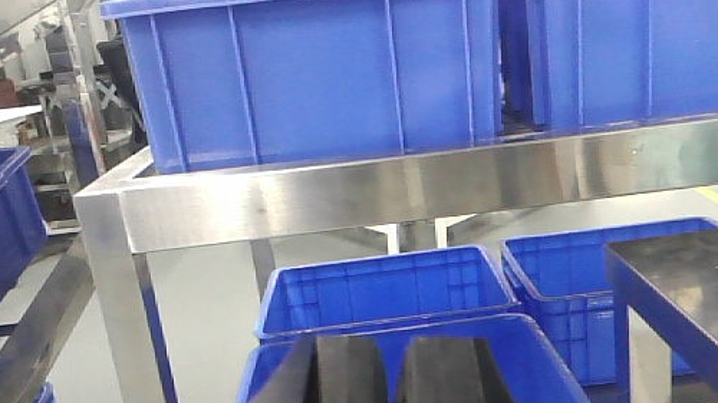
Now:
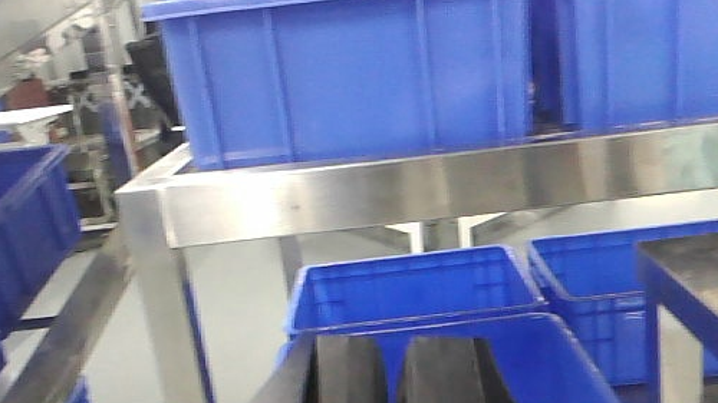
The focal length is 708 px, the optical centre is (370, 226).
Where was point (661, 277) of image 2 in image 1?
[630, 278]
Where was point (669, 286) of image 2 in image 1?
[639, 286]
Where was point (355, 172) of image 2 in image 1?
[321, 174]
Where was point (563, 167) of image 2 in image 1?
[536, 167]
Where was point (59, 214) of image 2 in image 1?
[24, 218]
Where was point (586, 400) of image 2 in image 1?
[558, 402]
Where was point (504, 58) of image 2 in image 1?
[473, 57]
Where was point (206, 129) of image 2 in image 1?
[168, 131]
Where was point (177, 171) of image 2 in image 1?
[138, 174]
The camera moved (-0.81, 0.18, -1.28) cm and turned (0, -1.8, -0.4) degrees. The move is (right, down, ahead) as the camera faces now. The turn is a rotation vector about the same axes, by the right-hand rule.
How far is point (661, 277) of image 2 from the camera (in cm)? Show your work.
In image 1: (630, 278)
Lens distortion: small
Without the rotation = (630, 278) rotated by (0, 1.8, 0.4) degrees = (655, 281)
Shift in x = 655 - 661 = -6 px, too small to triangulate
Depth ~ 59.1 cm
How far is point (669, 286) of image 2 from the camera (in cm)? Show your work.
In image 1: (639, 286)
Lens distortion: small
Without the rotation = (639, 286) rotated by (0, 1.8, 0.4) degrees = (664, 289)
Shift in x = 664 - 669 = -5 px, too small to triangulate
Depth ~ 57.4 cm
